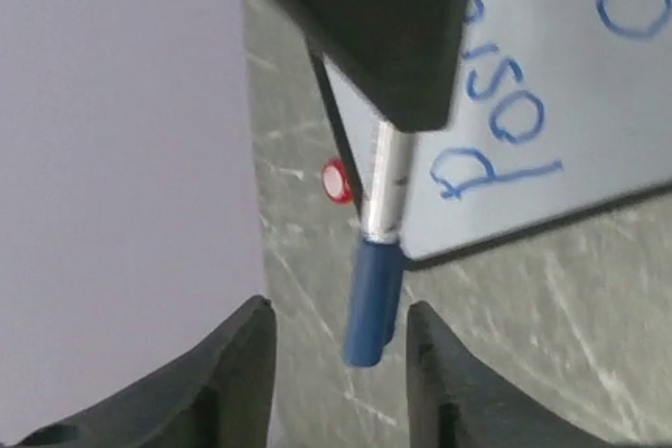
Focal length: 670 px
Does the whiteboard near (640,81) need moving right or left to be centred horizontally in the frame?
left
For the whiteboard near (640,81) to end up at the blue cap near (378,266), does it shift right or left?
left
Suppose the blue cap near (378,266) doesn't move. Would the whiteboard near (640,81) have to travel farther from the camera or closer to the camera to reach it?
closer
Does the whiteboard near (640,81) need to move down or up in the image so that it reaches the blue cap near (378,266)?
down
